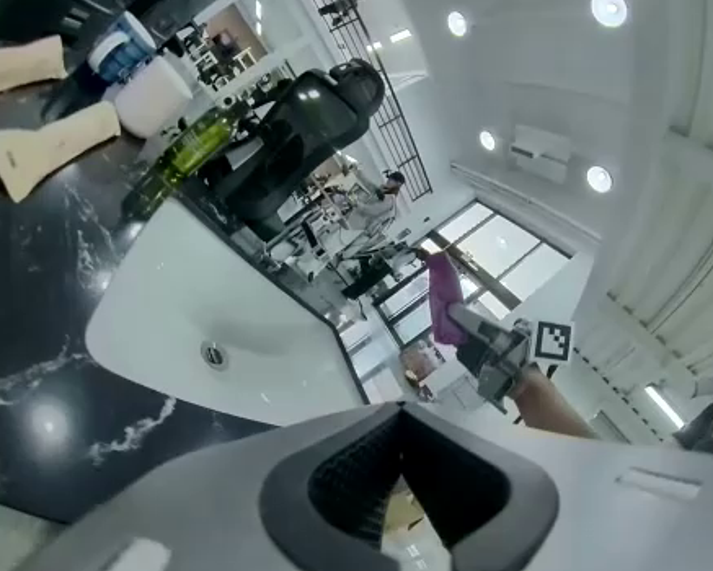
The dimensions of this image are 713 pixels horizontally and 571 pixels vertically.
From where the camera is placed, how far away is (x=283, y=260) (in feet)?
1.70

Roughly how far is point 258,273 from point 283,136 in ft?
2.39

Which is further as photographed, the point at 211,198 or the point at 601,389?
the point at 601,389

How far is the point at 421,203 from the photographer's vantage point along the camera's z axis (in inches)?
262.51

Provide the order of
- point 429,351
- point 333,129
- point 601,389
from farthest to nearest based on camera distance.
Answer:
point 429,351, point 601,389, point 333,129

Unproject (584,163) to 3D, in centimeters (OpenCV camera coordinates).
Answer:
(418.3, -233.1, 312.7)

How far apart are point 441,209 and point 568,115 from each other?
4087 mm

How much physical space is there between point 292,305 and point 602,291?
2.93m

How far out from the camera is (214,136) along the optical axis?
320 mm

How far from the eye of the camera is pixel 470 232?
5993mm

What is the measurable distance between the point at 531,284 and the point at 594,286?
291.3 cm

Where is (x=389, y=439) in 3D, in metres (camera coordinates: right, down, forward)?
(0.011, 0.062, 0.089)

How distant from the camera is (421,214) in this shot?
6672 millimetres

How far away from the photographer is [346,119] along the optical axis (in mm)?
787

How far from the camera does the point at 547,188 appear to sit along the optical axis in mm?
4359

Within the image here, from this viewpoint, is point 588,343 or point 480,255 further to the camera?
point 480,255

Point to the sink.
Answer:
(201, 304)

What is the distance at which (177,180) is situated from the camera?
329mm
